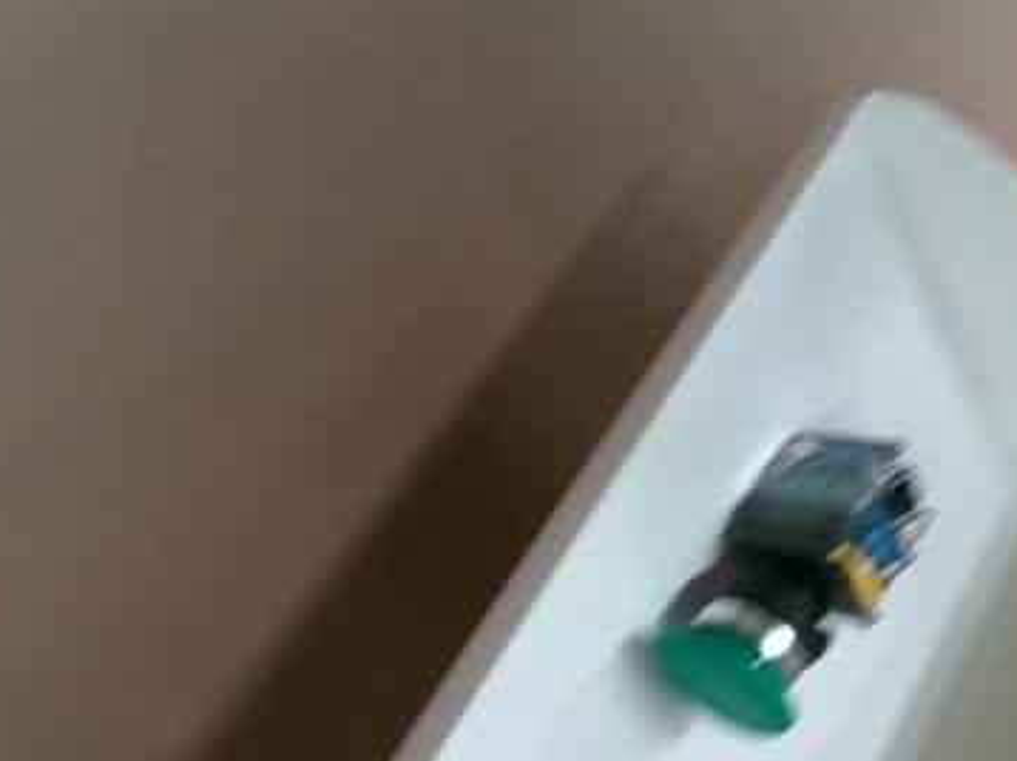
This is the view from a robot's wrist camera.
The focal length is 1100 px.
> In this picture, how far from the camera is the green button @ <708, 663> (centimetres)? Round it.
27 centimetres
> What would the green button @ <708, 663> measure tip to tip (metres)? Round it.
0.04 metres
